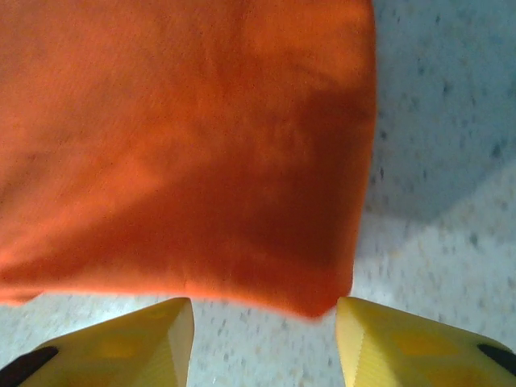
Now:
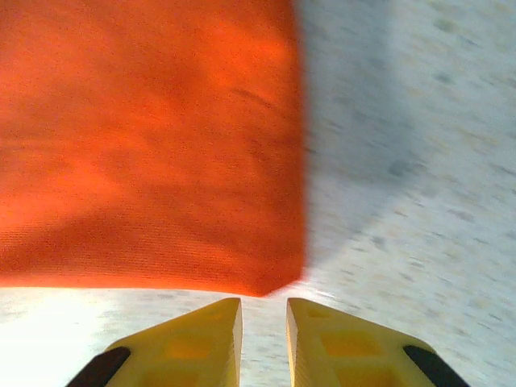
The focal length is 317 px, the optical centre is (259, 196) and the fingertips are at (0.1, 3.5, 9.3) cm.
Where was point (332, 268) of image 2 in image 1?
[410, 273]
